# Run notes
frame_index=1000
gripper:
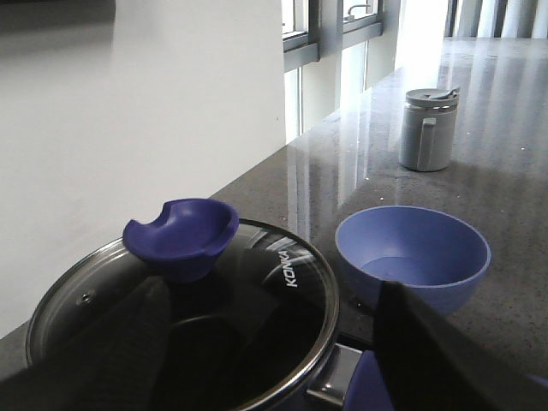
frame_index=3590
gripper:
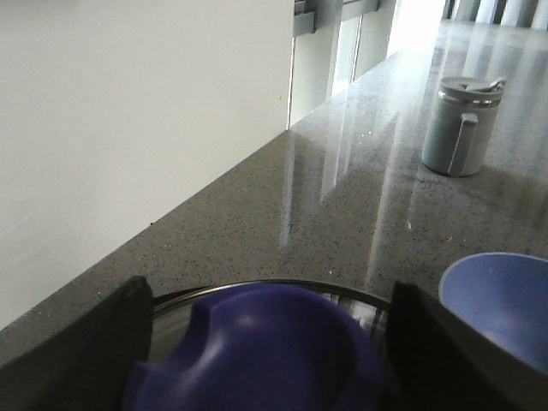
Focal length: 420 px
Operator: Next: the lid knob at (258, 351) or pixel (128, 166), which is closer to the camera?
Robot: the lid knob at (258, 351)
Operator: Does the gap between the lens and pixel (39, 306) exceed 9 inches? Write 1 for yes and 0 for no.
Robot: 1
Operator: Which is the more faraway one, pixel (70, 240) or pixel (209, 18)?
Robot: pixel (209, 18)
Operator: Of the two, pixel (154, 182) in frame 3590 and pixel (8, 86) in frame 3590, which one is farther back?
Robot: pixel (154, 182) in frame 3590
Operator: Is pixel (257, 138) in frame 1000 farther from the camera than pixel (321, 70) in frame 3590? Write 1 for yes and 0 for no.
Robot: 0
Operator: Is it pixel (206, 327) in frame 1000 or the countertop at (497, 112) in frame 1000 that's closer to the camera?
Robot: pixel (206, 327) in frame 1000
